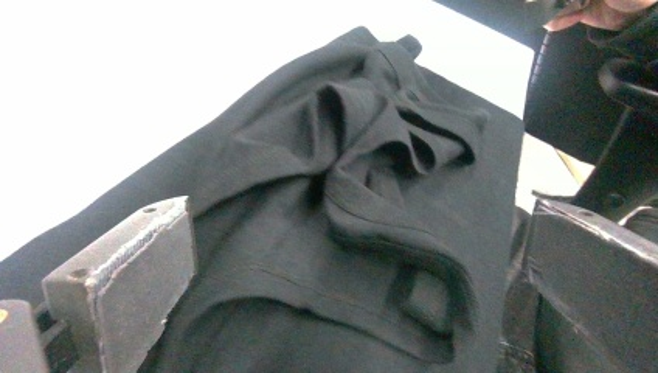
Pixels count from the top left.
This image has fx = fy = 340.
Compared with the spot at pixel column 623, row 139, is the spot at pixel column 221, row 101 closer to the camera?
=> Yes
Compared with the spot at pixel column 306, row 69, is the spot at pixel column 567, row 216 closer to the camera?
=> Yes
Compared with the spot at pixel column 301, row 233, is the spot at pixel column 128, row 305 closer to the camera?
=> Yes
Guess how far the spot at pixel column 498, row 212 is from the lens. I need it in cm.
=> 25.7
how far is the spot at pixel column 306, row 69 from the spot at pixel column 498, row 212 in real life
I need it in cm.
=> 18.7
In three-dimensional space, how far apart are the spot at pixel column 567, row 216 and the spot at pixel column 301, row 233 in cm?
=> 13.5
